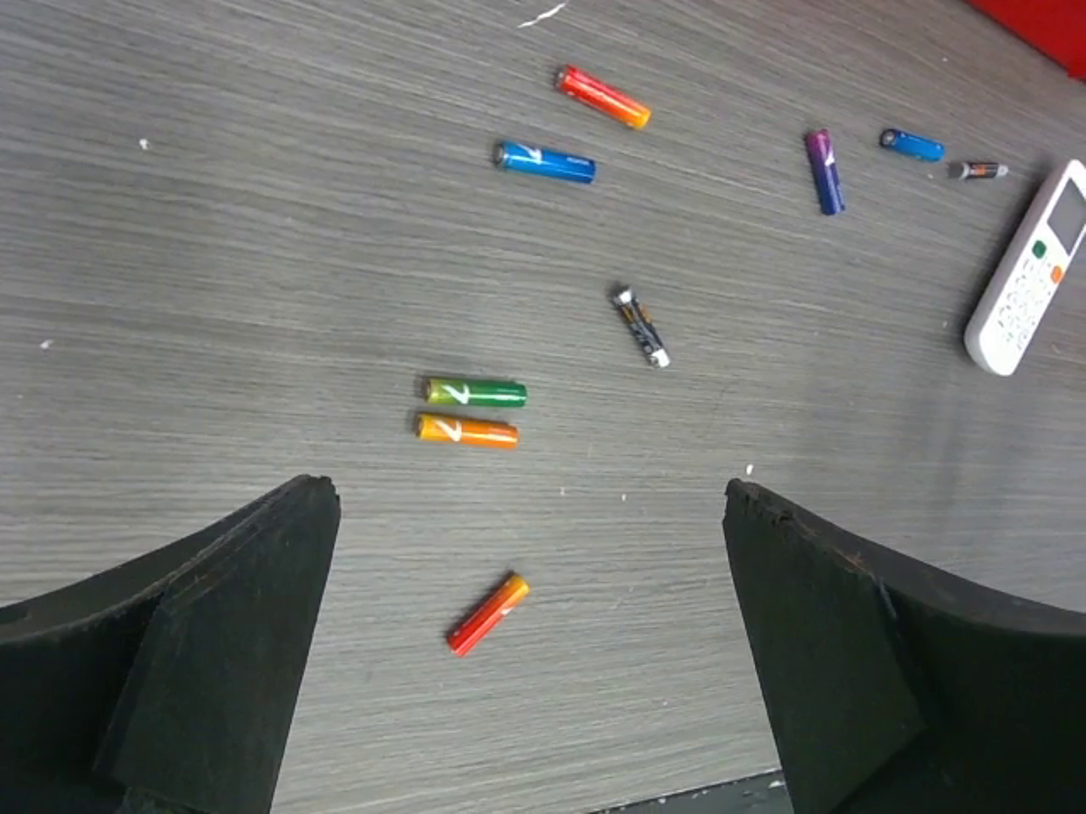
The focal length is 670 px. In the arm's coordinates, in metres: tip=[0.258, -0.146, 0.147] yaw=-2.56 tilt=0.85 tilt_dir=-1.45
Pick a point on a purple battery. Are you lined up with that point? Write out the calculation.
Purple battery: pixel (820, 148)
Going straight down, the gripper lands at: (384, 416)
Error right in the picture ≈ 0.221 m
Error up in the picture ≈ 0.123 m
Picture right, in the arm's axes = (cos(yaw), sin(yaw)) = (cos(-2.56), sin(-2.56)) = (-0.836, -0.549)
Picture up, in the arm's axes = (-sin(yaw), cos(yaw)) = (0.549, -0.836)
Move = error right × picture right + error up × picture up = 0.221 × (-0.836, -0.549) + 0.123 × (0.549, -0.836) = (-0.117, -0.224) m
Target = tip + move = (0.258, -0.146) + (-0.117, -0.224) = (0.141, -0.370) m
Length of the move = √((-0.117)² + (-0.224)²) = 0.253 m
Lined up (within 0.02 m)? 0.253 ≥ 0.02, so no
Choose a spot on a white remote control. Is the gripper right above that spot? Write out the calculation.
White remote control: pixel (1027, 278)
Going straight down, the gripper lands at: (384, 416)
Error right in the picture ≈ 0.392 m
Error up in the picture ≈ 0.062 m
Picture right, in the arm's axes = (cos(yaw), sin(yaw)) = (cos(-2.56), sin(-2.56)) = (-0.836, -0.549)
Picture up, in the arm's axes = (-sin(yaw), cos(yaw)) = (0.549, -0.836)
Move = error right × picture right + error up × picture up = 0.392 × (-0.836, -0.549) + 0.062 × (0.549, -0.836) = (-0.294, -0.267) m
Target = tip + move = (0.258, -0.146) + (-0.294, -0.267) = (-0.036, -0.413) m
Length of the move = √((-0.294)² + (-0.267)²) = 0.397 m
Lined up (within 0.02 m)? 0.397 ≥ 0.02, so no
